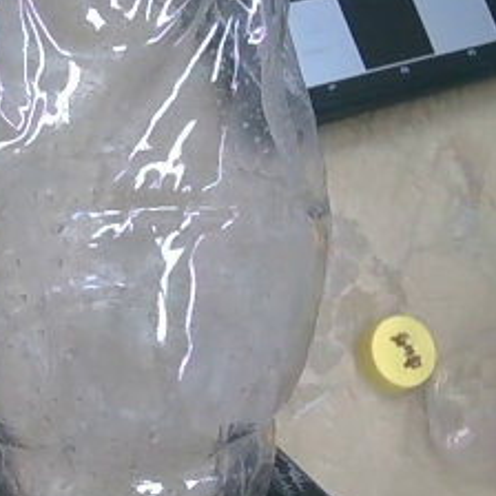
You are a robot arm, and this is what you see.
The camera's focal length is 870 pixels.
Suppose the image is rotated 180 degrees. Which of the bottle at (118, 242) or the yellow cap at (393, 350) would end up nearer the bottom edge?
The bottle
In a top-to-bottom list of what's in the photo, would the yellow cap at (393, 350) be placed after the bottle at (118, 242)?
Yes
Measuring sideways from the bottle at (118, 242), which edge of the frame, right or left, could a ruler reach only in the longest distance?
Right
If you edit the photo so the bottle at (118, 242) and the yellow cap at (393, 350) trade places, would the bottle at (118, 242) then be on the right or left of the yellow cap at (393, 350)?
Right
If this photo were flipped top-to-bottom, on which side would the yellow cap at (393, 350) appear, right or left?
Right
